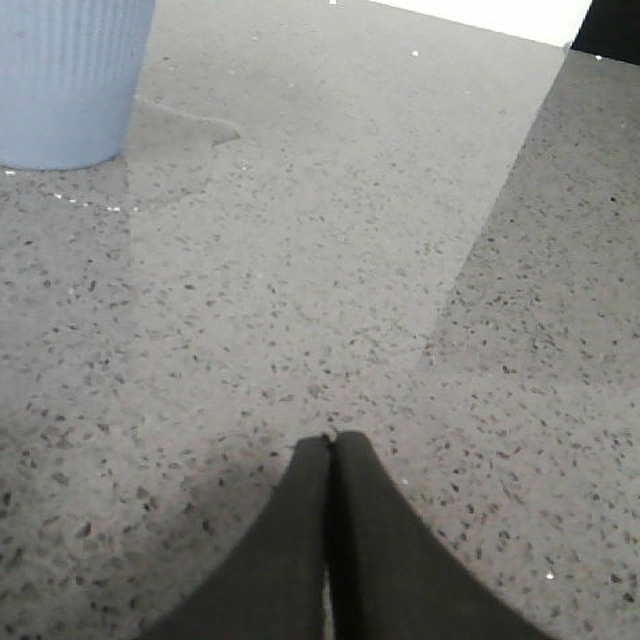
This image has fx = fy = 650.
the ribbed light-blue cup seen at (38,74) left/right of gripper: Left
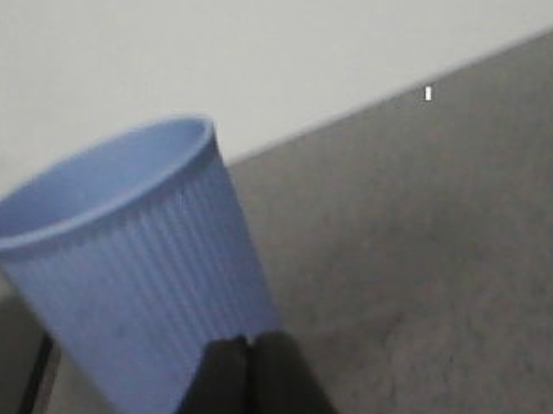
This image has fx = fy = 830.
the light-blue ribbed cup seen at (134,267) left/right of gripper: Left
